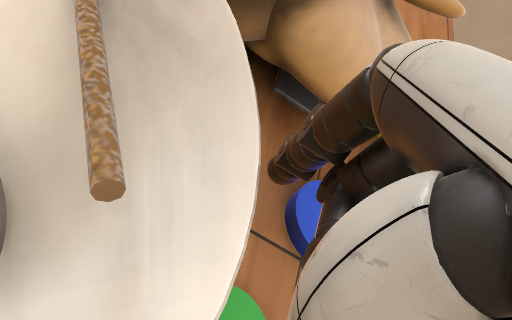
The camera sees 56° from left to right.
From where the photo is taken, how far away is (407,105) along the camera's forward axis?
13.4 centimetres

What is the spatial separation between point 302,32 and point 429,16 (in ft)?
1.091

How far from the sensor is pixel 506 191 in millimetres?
92

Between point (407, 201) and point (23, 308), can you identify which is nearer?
point (407, 201)

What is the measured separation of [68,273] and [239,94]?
82 mm

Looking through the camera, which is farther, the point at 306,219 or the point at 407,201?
the point at 306,219

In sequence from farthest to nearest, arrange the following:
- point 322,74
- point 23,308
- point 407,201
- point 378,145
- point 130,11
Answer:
point 322,74, point 378,145, point 130,11, point 23,308, point 407,201

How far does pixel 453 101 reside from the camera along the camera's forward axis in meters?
0.117

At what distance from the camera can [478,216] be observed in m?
0.094

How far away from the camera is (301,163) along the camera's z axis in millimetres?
246

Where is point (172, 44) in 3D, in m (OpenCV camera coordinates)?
(-0.030, -0.041, 0.174)

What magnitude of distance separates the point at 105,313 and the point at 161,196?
39mm

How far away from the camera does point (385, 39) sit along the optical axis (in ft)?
1.349

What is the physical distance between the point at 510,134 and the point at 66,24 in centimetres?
16.9

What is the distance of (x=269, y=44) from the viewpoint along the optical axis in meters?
0.345

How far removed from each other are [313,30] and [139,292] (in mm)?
256

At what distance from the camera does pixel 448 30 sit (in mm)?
611

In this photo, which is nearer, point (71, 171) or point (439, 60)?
point (439, 60)

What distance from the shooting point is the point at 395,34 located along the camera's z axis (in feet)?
1.408

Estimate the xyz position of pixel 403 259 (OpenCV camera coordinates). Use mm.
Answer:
(30, 20, 99)

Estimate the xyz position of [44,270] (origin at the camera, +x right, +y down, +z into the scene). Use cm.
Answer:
(-7.6, 4.0, 17.4)

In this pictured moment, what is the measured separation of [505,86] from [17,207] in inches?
7.60

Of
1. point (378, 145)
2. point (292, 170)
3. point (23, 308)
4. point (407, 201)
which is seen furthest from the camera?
point (292, 170)
